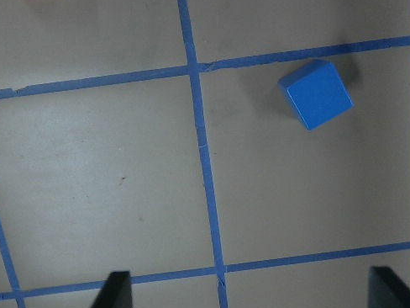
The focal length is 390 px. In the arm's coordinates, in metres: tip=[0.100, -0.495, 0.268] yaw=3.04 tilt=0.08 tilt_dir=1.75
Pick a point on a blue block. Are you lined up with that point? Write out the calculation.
Blue block: pixel (315, 94)
Going straight down, the gripper lands at: (224, 142)
Gap right in the picture ~ 0.085 m
Gap up in the picture ~ 0.055 m
Picture right, in the arm's axes = (cos(yaw), sin(yaw)) = (cos(3.04), sin(3.04)) = (-0.995, 0.101)
Picture up, in the arm's axes = (-sin(yaw), cos(yaw)) = (-0.101, -0.995)
Move = gap right * picture right + gap up * picture up = 0.085 * (-0.995, 0.101) + 0.055 * (-0.101, -0.995) = (-0.090, -0.046) m
Goal = tip + move = (0.100, -0.495) + (-0.090, -0.046) = (0.010, -0.541) m
Length of the move = sqrt((-0.090)**2 + (-0.046)**2) = 0.101 m
Lined up (within 0.02 m)? 0.101 >= 0.02, so no
